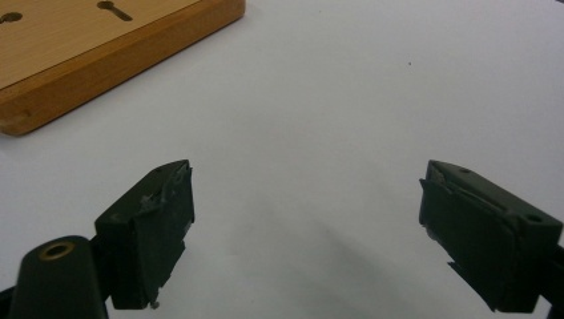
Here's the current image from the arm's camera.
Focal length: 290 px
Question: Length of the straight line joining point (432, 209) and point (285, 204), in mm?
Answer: 69

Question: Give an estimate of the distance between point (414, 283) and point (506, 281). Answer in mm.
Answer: 67

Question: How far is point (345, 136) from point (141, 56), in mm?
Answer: 127

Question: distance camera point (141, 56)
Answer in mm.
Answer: 168

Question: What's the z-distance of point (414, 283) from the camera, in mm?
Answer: 124

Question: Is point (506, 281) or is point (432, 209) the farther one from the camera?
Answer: point (432, 209)

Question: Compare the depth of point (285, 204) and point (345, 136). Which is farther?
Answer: point (345, 136)

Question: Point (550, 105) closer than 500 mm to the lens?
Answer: Yep

